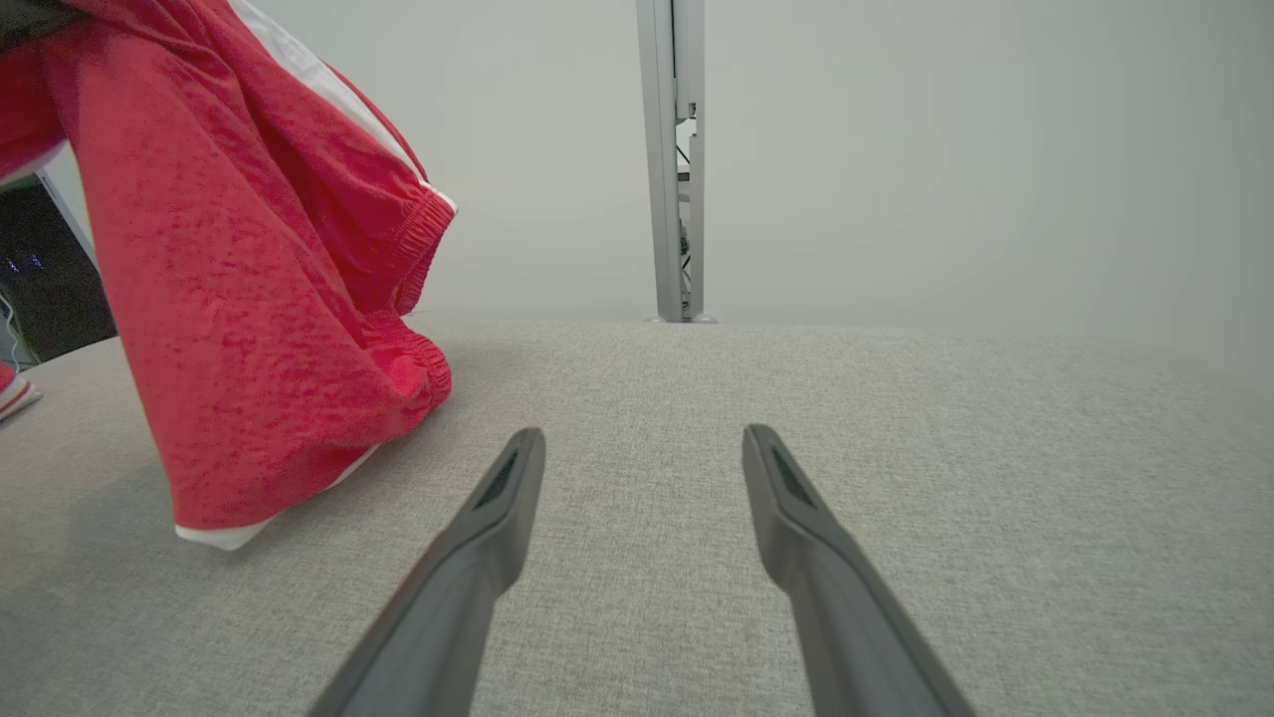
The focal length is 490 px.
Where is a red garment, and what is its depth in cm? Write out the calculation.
Pixel: (267, 222)
Endpoints: (106, 291), (385, 149)
Apparent span = √((385 - 106)² + (291 - 149)²) = 313 px
Real span ≈ 13.0 cm
Depth = focal length × real span / apparent span = 490 × 13.0 / 313 = 20.4 cm
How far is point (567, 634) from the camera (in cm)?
17.6
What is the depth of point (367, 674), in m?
0.06
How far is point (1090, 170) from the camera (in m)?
0.52
